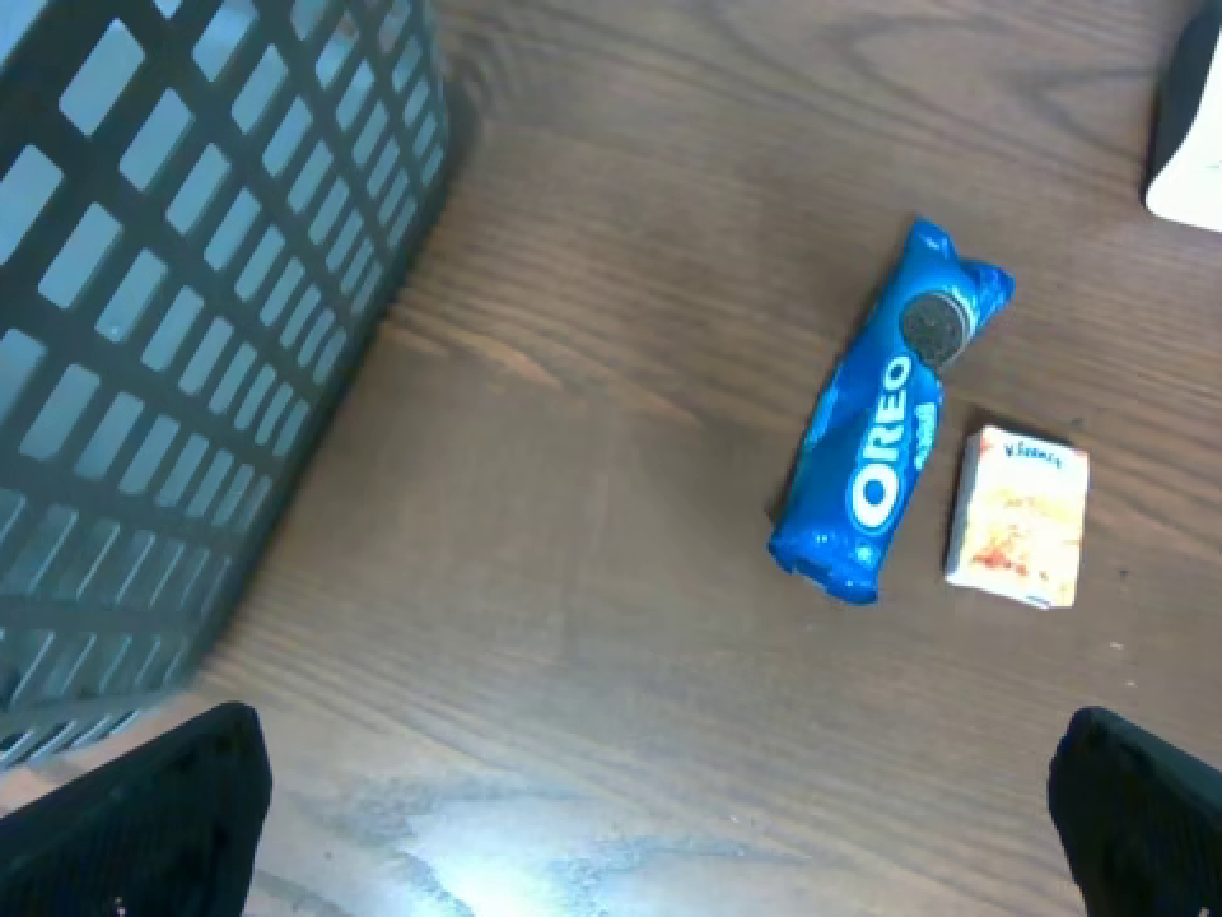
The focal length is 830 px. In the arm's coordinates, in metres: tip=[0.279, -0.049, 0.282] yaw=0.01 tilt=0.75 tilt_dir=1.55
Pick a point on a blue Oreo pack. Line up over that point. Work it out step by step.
Blue Oreo pack: at (871, 431)
Spot straight below the gripper: (629, 719)
Offset right in the image ≈ 0.110 m
Offset up in the image ≈ 0.130 m
Image right, in the arm's axes = (cos(yaw), sin(yaw)) = (cos(0.01), sin(0.01)) = (1.000, 0.010)
Image up, in the arm's axes = (-sin(yaw), cos(yaw)) = (-0.010, 1.000)
Move = offset right × image right + offset up × image up = 0.110 × (1.000, 0.010) + 0.130 × (-0.010, 1.000) = (0.109, 0.131) m
Goal = tip + move = (0.279, -0.049) + (0.109, 0.131) = (0.388, 0.082) m
Distance to move = √(0.109² + 0.131²) = 0.170 m
Lined up already (within 0.02 m)? 0.170 ≥ 0.02, so no
